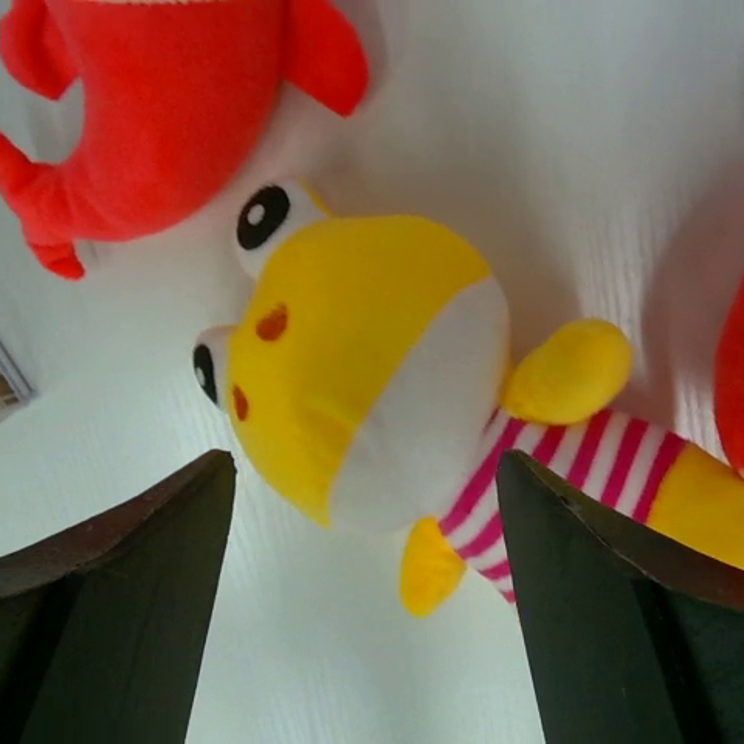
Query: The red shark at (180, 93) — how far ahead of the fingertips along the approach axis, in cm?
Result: Depth-wise, along the approach, the red shark at (180, 93) lies in front of the fingers by 11.4 cm.
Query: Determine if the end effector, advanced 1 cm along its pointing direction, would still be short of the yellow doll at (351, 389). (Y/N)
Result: Y
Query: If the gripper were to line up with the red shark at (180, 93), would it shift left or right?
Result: To bring the tool in line with the red shark at (180, 93), nudge it left.
